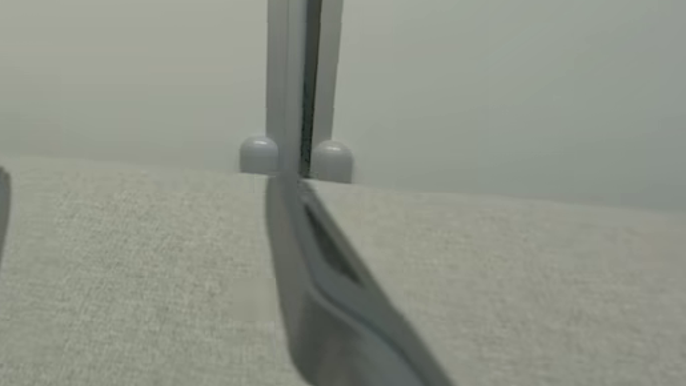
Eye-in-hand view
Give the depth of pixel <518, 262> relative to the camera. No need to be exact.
approximately 31 cm

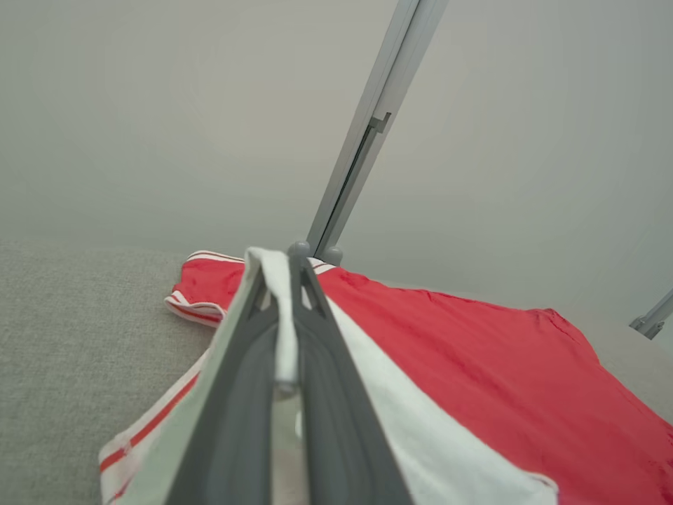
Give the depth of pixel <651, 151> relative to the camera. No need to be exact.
approximately 76 cm

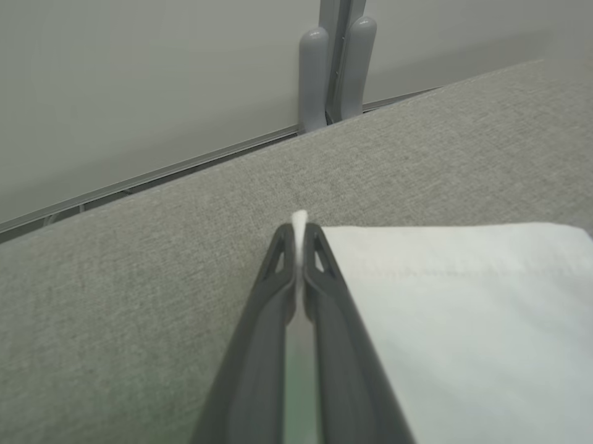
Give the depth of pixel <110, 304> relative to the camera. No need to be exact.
approximately 11 cm

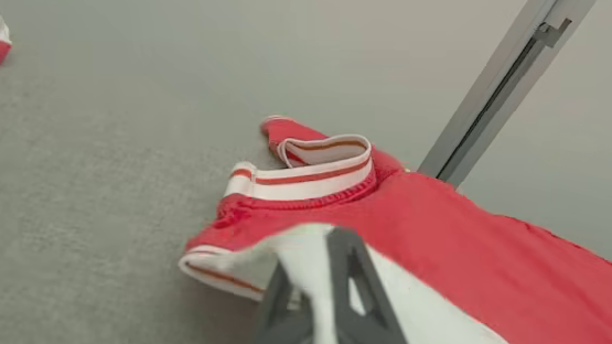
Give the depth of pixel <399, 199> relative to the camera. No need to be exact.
approximately 29 cm

